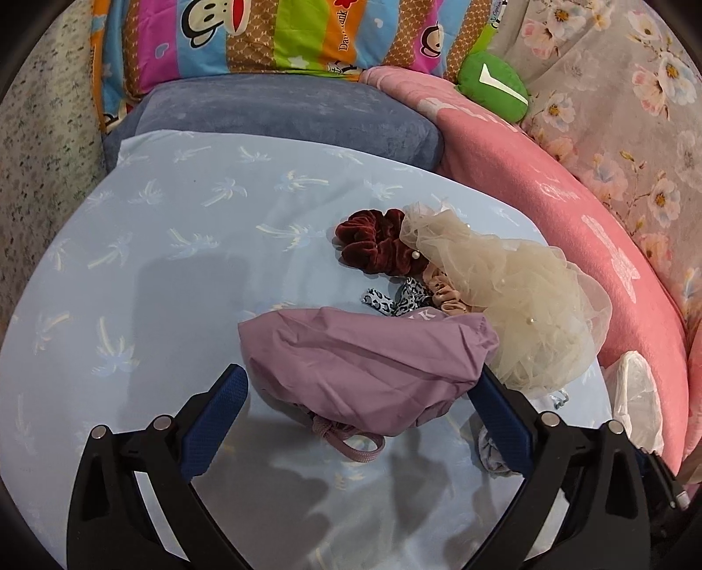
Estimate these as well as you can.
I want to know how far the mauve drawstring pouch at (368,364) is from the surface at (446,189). 12.6 inches
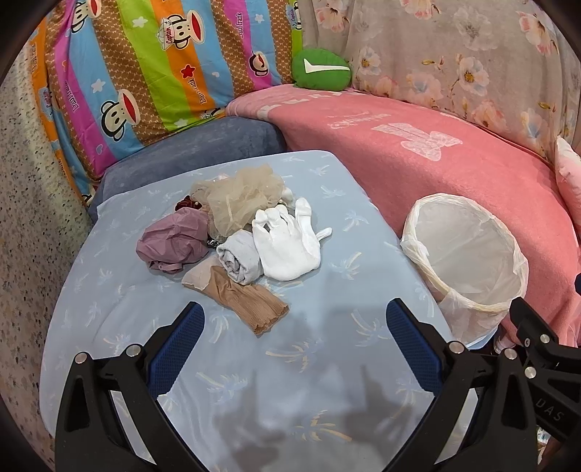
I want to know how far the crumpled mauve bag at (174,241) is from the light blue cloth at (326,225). 8.8 inches
